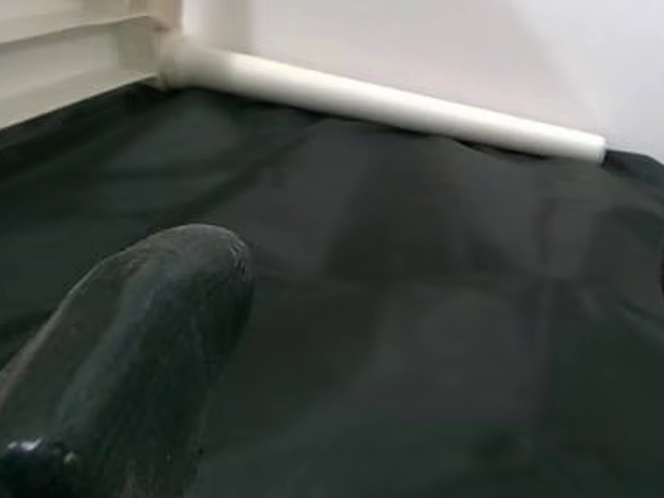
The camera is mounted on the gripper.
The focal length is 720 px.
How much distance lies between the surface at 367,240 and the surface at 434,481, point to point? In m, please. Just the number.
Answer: 0.157
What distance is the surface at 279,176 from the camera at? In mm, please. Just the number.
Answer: 406
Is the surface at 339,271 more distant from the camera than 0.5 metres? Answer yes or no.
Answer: no
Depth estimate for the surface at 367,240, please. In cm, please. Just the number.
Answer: 33.5
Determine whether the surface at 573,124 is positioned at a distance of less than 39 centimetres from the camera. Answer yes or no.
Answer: no
